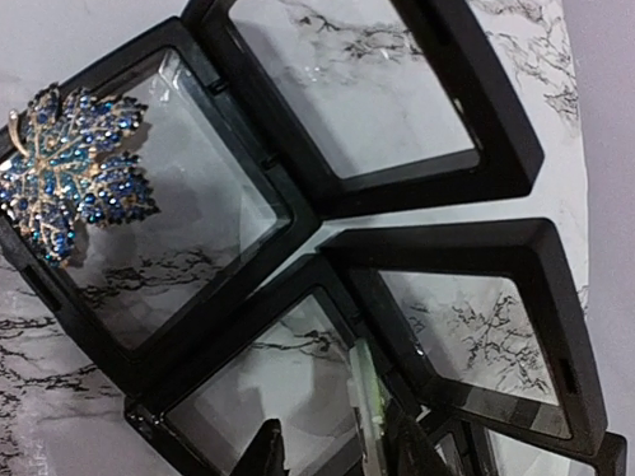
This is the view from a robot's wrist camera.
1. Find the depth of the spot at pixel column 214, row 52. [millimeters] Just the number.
105
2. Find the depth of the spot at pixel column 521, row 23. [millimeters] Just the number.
186
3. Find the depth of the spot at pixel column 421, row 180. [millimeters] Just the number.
83
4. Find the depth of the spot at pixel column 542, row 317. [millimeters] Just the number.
72
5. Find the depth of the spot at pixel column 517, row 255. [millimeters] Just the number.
68
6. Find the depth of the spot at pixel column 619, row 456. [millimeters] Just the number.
95
